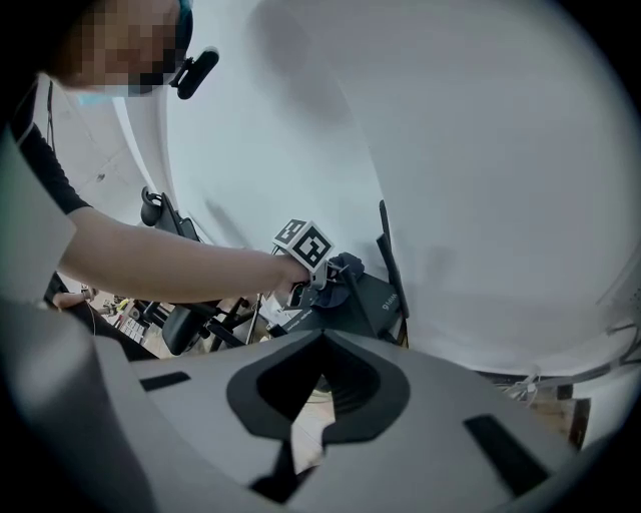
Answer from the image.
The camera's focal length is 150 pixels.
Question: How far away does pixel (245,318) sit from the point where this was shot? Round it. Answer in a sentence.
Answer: The depth of pixel (245,318) is 100 cm.

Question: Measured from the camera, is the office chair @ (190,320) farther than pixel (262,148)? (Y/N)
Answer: Y.

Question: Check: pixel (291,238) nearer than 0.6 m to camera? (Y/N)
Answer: Y.

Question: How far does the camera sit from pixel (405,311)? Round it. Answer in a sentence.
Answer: The distance between the lens and pixel (405,311) is 23 cm.

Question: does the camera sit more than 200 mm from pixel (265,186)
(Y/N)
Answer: Y.

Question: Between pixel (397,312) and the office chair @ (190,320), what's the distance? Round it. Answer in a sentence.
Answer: The segment joining pixel (397,312) and the office chair @ (190,320) has a length of 96 cm.

